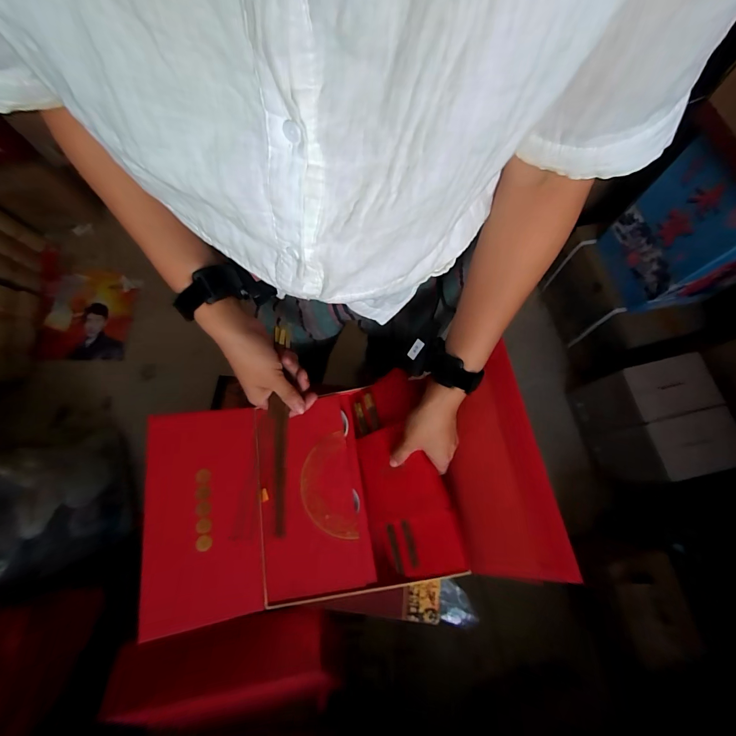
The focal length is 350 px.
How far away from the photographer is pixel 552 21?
0.453 ft

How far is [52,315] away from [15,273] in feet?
0.620

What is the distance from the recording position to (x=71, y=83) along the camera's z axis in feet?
0.584

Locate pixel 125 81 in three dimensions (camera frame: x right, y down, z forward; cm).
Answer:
(-12.0, -14.2, 17.3)

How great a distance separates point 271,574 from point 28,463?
0.870 meters

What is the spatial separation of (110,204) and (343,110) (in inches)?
11.07

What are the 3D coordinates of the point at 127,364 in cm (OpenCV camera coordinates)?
(-92.9, -1.3, 134.2)

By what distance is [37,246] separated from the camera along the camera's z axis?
1.498 meters

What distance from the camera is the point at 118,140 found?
201 mm

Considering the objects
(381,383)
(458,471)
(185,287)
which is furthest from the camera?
(381,383)

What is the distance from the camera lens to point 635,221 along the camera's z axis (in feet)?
3.188

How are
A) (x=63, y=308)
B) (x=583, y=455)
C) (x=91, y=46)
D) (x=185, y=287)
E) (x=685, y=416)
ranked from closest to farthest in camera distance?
(x=91, y=46), (x=185, y=287), (x=685, y=416), (x=583, y=455), (x=63, y=308)

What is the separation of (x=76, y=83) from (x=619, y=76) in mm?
295

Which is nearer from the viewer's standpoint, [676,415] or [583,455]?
[676,415]

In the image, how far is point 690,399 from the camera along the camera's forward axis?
0.991m

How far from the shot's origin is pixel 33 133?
125.7 centimetres

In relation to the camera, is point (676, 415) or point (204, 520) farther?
point (676, 415)

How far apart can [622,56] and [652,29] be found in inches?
0.59

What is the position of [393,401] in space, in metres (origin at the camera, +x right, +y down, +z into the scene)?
(0.038, 0.050, 0.521)

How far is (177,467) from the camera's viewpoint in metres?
0.496

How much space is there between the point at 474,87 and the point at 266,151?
113 mm

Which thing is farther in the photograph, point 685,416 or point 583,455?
point 583,455

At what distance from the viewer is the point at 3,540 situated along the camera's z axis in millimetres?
787
